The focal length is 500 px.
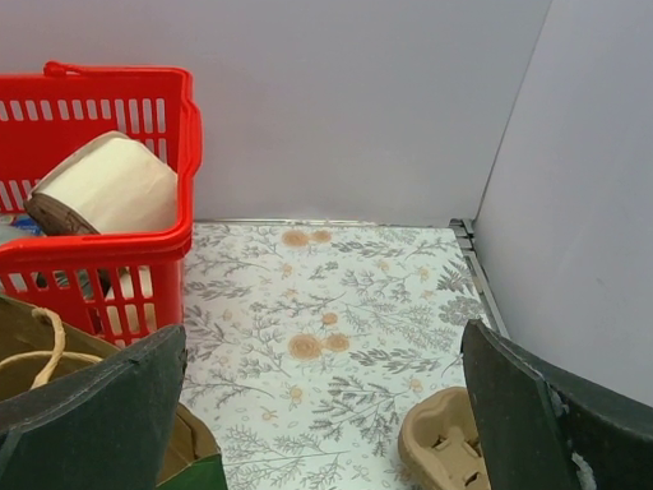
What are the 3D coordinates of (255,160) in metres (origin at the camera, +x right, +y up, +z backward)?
(-0.102, 0.122, -0.733)

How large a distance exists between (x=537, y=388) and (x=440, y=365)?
522 millimetres

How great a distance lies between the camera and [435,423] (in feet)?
1.556

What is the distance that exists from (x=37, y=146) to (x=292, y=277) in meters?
0.351

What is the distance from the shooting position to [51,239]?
1.146ft

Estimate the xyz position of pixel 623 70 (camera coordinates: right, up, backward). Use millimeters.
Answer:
(289, 170, -493)

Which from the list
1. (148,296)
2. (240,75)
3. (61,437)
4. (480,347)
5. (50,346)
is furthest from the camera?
(240,75)

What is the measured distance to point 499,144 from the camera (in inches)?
29.42

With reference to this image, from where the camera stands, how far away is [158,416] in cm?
12.4

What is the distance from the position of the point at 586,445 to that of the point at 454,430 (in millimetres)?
449

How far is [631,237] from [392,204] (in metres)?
0.385

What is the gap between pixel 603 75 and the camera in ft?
1.712

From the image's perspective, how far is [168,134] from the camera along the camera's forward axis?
625mm

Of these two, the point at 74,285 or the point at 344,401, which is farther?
the point at 344,401

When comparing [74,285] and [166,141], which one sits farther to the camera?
[166,141]

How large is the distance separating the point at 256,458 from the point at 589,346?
0.364 meters

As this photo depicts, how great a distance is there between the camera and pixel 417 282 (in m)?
0.704

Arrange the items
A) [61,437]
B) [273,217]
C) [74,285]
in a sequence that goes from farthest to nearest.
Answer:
[273,217] > [74,285] > [61,437]

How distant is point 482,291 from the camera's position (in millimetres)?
712

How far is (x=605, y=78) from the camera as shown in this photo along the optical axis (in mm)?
519

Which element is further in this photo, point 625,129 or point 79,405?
point 625,129

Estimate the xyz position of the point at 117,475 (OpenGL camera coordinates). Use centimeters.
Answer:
(-4.3, -4.7, -10.0)

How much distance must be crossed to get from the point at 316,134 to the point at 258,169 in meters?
0.101
